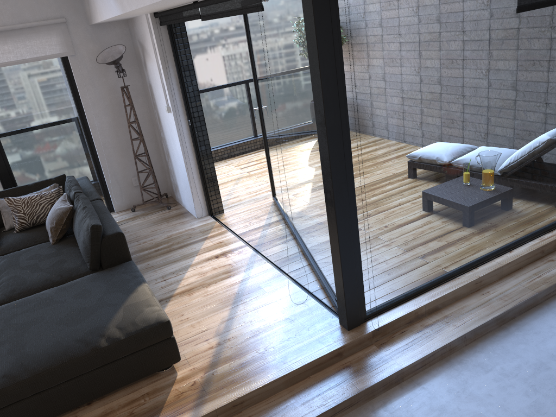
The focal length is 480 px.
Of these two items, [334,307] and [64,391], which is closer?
[64,391]

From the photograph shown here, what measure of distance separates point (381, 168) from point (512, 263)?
4.72 feet

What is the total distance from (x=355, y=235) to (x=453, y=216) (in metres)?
0.84

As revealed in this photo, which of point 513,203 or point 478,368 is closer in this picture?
point 478,368

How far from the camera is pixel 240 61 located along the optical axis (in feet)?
135

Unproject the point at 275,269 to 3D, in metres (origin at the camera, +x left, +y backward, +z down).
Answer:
(0.02, -3.90, 0.43)

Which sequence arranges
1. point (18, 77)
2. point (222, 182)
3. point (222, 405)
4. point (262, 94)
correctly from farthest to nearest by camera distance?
point (222, 182) → point (18, 77) → point (262, 94) → point (222, 405)

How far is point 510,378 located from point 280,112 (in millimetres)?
2462

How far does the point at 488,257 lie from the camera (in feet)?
11.6

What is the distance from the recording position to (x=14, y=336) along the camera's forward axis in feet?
9.34

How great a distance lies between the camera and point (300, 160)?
137 inches

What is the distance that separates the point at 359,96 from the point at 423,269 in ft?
4.32

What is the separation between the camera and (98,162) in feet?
18.1

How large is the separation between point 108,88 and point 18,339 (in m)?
3.29

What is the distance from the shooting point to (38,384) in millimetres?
2555

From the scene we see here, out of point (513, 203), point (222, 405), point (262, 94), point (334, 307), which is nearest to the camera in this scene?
point (222, 405)

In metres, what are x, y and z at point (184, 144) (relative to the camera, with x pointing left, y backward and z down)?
(0.94, -4.86, -0.72)

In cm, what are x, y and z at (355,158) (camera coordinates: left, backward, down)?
(-44, -273, -32)

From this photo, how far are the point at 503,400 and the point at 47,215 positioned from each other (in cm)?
401

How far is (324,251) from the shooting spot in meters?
3.33

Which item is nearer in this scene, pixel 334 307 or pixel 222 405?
pixel 222 405

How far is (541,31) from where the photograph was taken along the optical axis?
3152 millimetres

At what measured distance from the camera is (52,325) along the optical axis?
2893mm
